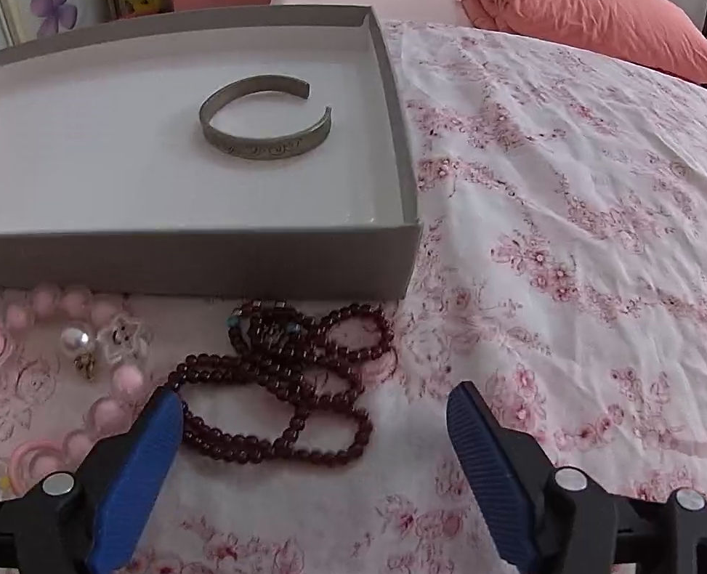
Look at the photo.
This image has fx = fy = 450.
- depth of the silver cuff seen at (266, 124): 20.7cm.
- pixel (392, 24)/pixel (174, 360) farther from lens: Pixel (392, 24).
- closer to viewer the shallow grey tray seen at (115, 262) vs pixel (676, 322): The shallow grey tray seen at (115, 262).
